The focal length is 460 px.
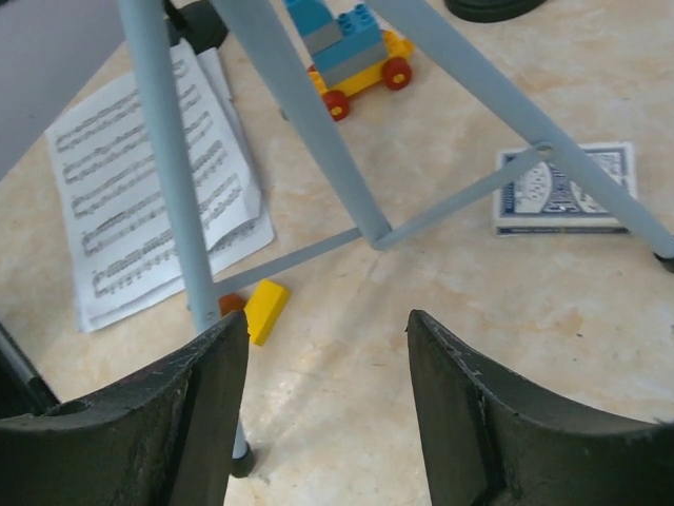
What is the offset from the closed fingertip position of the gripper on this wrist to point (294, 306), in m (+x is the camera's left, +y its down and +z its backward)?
(0.031, 0.021, -0.219)

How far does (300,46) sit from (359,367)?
362 mm

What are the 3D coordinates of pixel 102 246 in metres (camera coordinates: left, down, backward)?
(0.238, -0.007, -0.462)

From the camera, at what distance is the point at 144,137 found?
509 mm

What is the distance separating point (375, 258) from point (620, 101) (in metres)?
0.223

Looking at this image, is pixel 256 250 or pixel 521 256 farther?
pixel 256 250

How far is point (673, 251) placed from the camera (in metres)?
0.265

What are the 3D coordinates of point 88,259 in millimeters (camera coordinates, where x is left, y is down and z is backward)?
(250, 7, -459)

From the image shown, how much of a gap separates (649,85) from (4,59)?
73.6 cm

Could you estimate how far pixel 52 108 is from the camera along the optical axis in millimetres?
666

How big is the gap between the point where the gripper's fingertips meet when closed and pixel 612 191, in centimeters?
17.0

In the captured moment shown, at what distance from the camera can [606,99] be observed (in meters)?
0.349

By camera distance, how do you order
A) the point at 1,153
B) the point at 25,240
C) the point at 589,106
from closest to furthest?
the point at 589,106 < the point at 25,240 < the point at 1,153

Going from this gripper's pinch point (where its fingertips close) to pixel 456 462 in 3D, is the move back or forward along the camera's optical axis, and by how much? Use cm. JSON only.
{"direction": "back", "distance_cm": 5.8}

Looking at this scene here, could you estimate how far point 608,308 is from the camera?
0.940ft

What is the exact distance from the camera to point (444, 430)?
0.101 metres

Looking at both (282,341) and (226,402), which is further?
(282,341)

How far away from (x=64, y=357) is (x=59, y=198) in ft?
0.694

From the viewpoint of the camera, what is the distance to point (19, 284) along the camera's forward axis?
50.2cm

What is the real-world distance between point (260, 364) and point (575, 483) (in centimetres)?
32.3

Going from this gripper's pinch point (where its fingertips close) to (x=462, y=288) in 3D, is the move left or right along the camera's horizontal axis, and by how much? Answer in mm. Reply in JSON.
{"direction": "right", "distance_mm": 93}

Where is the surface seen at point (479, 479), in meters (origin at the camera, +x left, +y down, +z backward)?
(-0.024, 0.038, -0.077)

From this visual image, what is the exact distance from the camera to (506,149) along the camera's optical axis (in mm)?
362

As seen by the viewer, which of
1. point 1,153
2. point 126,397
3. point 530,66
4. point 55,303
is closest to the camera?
point 126,397

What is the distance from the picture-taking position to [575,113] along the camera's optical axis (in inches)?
13.93

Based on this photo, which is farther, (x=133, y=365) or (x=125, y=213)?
(x=125, y=213)

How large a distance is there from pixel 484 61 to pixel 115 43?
2.286 feet
